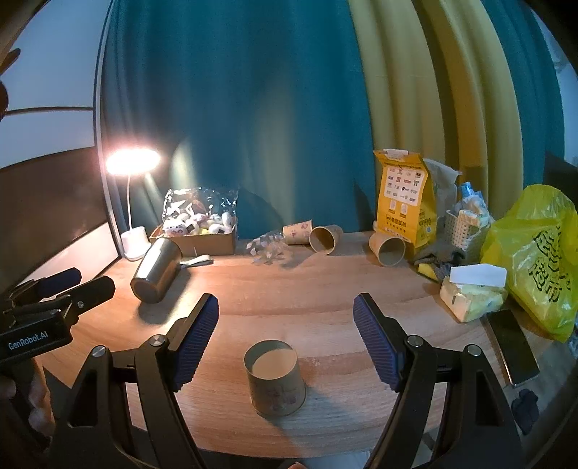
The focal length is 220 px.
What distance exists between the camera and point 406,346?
0.07 metres

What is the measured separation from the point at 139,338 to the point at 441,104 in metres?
0.97

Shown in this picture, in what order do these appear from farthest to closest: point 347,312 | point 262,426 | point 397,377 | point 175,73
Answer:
point 175,73
point 347,312
point 262,426
point 397,377

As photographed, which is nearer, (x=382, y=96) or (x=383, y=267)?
(x=383, y=267)

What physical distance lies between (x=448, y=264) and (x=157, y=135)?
0.82m

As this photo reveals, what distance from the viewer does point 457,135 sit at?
1.658ft

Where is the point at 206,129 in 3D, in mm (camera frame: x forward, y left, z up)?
(554, 227, 307)

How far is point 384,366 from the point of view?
7.1cm

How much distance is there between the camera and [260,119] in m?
0.56

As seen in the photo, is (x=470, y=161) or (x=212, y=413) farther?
(x=470, y=161)

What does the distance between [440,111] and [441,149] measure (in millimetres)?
130

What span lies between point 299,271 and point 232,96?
0.51 meters

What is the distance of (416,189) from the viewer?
1.395ft

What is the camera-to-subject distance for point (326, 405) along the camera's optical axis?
205 mm

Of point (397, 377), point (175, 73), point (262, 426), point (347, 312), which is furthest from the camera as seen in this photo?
point (175, 73)

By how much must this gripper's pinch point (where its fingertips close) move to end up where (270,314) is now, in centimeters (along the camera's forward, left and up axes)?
(24.0, 2.8, -9.9)

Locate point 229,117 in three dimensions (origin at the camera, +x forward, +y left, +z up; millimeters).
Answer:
(547, 161, 335)

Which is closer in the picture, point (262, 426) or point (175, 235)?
point (262, 426)

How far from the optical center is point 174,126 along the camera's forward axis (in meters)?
0.53

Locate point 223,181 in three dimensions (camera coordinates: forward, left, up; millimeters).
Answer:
(632, 189, 164)

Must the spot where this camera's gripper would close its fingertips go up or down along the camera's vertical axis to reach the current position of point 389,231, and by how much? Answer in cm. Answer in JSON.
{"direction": "up", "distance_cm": 5.0}

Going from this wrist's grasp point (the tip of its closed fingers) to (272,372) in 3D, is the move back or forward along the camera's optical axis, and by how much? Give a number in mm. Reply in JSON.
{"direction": "forward", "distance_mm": 50}

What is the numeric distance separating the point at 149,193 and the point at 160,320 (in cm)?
43.1

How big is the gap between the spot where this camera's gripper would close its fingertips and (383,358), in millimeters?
69

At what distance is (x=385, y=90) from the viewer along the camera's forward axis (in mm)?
504

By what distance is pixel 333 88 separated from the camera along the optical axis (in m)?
0.52

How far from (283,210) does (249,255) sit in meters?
0.19
